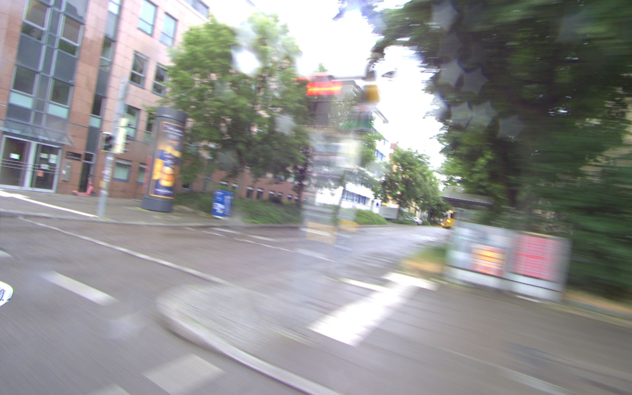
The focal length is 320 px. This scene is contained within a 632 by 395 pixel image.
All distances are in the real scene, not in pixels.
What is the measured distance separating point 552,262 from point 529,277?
0.55 meters

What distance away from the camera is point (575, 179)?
279 inches

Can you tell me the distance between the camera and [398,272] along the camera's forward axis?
26.8 feet

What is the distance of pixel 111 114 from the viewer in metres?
19.7

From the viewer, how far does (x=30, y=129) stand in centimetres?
1647

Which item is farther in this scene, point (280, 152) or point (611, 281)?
point (280, 152)

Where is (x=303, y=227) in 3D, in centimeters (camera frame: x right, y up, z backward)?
(-81, -126, -1968)

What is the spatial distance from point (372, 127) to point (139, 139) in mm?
22009

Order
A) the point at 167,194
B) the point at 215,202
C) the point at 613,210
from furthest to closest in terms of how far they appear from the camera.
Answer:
the point at 215,202 > the point at 167,194 > the point at 613,210

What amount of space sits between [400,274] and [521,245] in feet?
9.00

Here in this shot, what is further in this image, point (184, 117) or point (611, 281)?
point (184, 117)

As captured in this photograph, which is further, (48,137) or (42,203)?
(48,137)

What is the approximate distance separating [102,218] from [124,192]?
38.7 feet

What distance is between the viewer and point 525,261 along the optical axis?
7217mm

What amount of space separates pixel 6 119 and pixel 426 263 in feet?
65.4

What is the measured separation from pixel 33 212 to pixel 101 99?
13.5 meters

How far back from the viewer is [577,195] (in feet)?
23.3

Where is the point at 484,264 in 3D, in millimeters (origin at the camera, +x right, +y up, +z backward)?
(3904, -1300, -7605)

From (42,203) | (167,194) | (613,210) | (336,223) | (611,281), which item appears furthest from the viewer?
(336,223)

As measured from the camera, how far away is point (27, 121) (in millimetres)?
16423

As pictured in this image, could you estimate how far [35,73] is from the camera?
16.8 meters

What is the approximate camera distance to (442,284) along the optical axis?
7.50m

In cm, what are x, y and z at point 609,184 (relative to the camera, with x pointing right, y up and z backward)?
(594, 42, -661)
